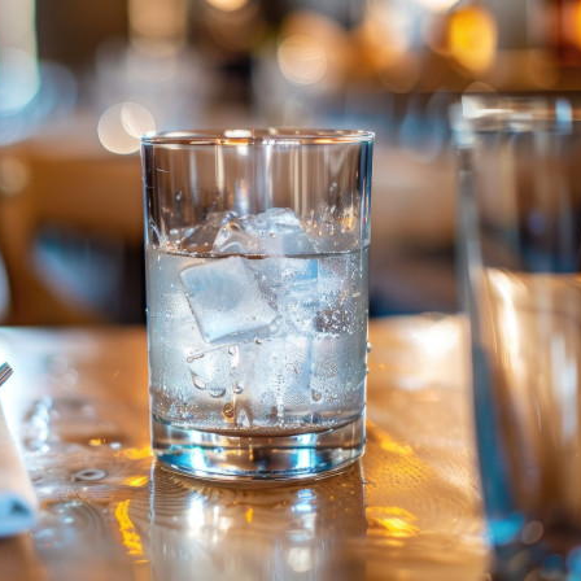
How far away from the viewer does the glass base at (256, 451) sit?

approximately 20.9 inches

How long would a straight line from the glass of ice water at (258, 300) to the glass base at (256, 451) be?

approximately 2.0 inches

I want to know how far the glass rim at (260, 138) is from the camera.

approximately 20.8 inches

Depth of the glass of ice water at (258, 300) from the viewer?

approximately 20.8 inches

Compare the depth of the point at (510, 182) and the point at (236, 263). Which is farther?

the point at (236, 263)

